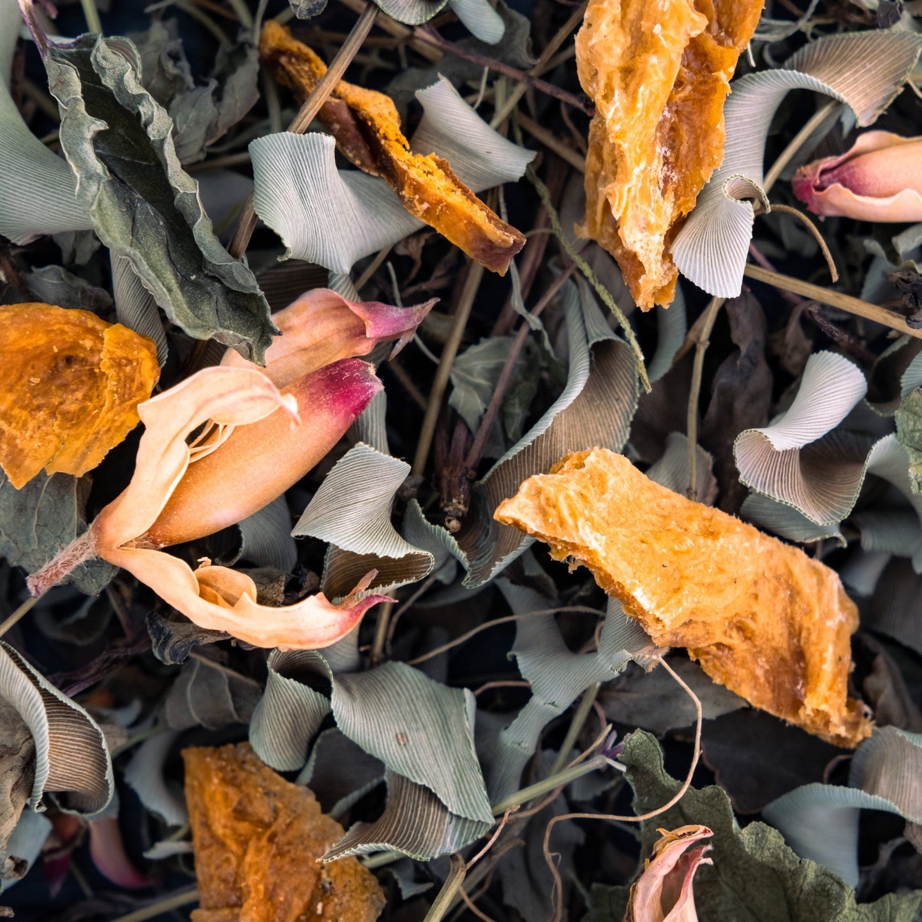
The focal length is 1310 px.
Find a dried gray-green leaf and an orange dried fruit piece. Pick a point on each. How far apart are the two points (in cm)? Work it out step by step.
Dried gray-green leaf: at (150, 198), depth ≈ 9.2 cm
Orange dried fruit piece: at (706, 586), depth ≈ 9.8 cm
Difference across the image ≈ 4.9 cm
Depth difference = 9.8 − 9.2 = 0.6 cm
Straight-line distance = √(difference across the image² + depth difference²) = √(4.9² + 0.6²) = 4.9 cm
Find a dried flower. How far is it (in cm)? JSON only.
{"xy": [244, 466], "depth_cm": 9.4}
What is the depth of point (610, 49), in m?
0.092
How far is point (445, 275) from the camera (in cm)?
10.8
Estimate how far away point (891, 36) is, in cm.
10.0
